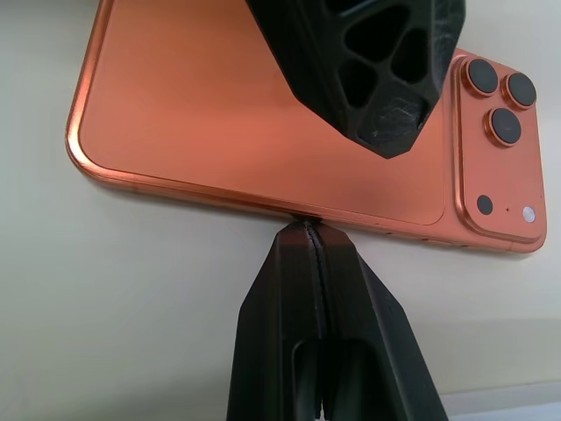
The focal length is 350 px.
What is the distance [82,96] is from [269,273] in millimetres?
63

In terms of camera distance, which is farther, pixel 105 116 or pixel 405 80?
pixel 105 116

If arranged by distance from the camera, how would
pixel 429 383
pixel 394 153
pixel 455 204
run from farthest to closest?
pixel 455 204 > pixel 394 153 > pixel 429 383

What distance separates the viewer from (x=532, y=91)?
0.429 feet

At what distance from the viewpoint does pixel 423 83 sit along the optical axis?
60mm

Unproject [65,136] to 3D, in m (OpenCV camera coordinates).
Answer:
(-0.053, -0.019, 0.087)

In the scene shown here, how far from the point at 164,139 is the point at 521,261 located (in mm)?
131

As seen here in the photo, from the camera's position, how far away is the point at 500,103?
0.418 feet

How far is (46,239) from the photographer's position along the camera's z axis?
0.279 feet

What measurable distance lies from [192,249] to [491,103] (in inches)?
4.63

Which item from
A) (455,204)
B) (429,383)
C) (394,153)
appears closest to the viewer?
(429,383)

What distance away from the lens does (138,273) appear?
8.9cm

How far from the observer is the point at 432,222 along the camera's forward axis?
107 millimetres

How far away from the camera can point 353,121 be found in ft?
0.21

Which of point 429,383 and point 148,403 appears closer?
point 429,383

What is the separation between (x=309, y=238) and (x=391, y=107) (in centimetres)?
3.2

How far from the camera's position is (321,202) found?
9.0cm

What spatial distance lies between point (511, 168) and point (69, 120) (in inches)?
5.46

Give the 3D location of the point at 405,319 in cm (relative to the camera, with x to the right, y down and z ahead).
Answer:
(2.4, 2.0, 6.3)

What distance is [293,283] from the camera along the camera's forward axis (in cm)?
6.4

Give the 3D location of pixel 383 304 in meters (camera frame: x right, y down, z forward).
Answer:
(0.020, 0.017, 0.063)

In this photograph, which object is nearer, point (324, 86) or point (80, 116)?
point (324, 86)
